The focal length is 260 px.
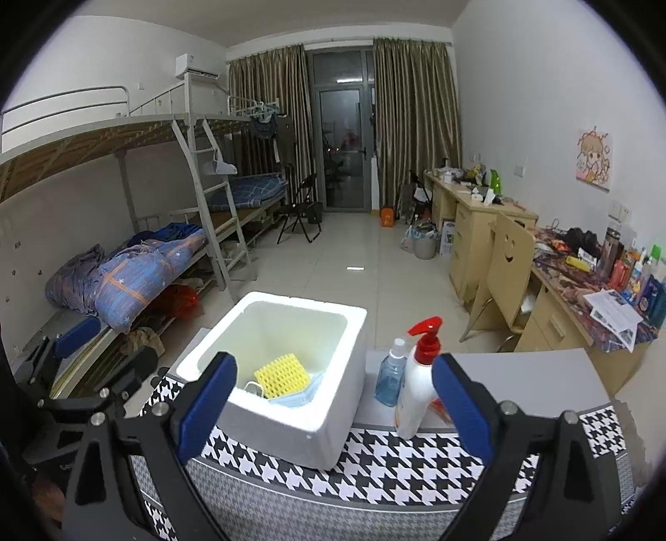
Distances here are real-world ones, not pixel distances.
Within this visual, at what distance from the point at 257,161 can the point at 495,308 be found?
11.744 feet

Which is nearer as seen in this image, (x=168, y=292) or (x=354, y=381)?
(x=354, y=381)

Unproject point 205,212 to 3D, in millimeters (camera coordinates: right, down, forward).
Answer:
(-861, -484, 1533)

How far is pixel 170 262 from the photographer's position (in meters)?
1.303

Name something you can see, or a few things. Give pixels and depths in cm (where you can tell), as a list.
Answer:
- bunk bed [196, 174]: 141.3 cm
- yellow foam net [282, 373]
- red trigger [418, 387]: 25.3 cm
- blue face mask [298, 395]
- white foam box [287, 429]: 19.5 cm
- small blue bottle [389, 377]: 33.5 cm

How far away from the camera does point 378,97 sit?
270.3cm

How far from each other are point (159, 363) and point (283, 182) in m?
2.764

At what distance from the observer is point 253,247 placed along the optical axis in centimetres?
282.8

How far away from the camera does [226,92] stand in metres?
2.801

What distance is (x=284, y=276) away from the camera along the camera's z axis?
7.336 feet

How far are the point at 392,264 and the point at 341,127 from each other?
2.263 meters

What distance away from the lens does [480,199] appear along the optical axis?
153.9 centimetres

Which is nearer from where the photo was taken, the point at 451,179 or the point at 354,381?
the point at 354,381

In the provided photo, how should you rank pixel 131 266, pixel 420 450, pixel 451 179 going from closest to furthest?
pixel 420 450
pixel 131 266
pixel 451 179

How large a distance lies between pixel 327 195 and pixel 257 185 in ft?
3.683

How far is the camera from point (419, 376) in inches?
9.94

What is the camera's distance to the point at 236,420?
9.36 inches

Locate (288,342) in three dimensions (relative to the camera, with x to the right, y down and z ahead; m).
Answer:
(-0.067, 0.087, 0.374)
